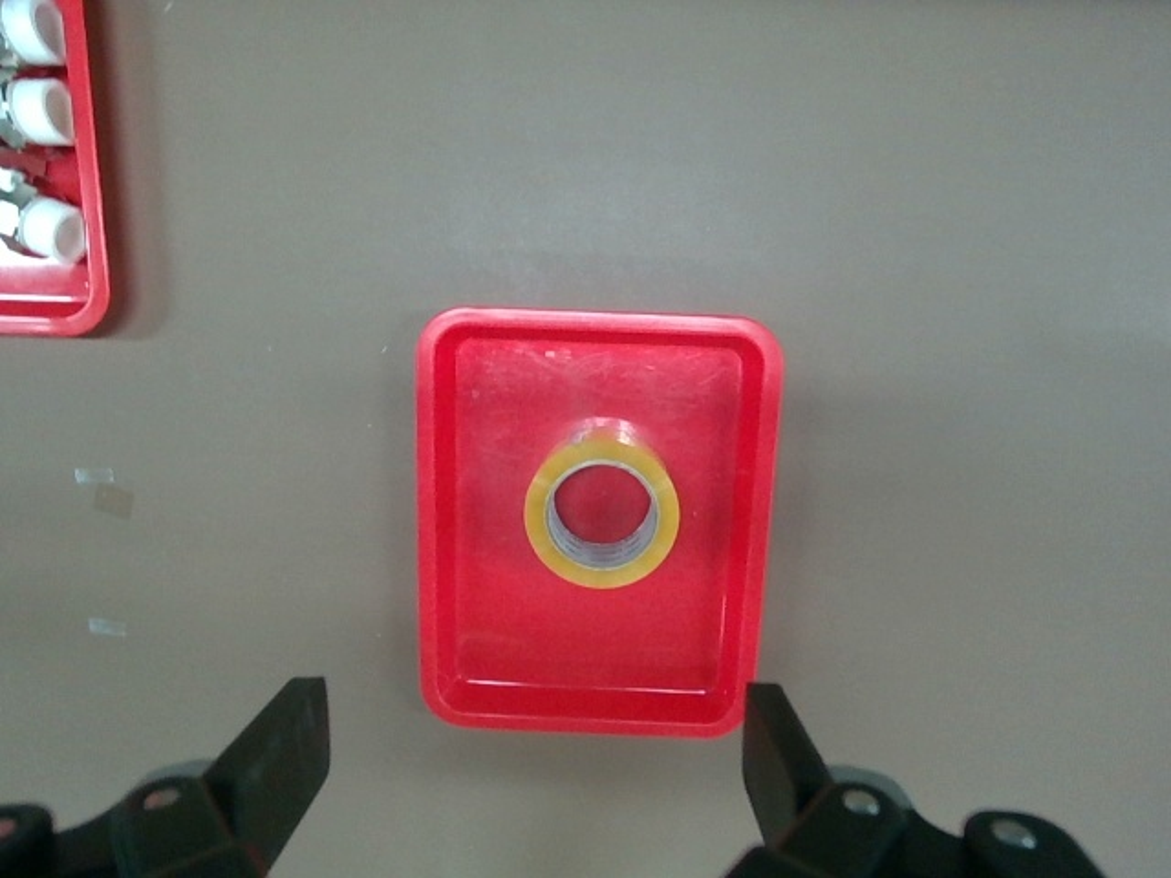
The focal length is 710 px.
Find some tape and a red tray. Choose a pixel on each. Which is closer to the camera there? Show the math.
Tape: at (595, 566), depth ≈ 52.2 cm
Red tray: at (531, 648), depth ≈ 58.6 cm
Depths: 52.2 < 58.6
Closer: tape
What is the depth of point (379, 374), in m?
0.545
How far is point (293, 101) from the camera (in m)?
0.508
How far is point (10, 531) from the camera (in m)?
0.578
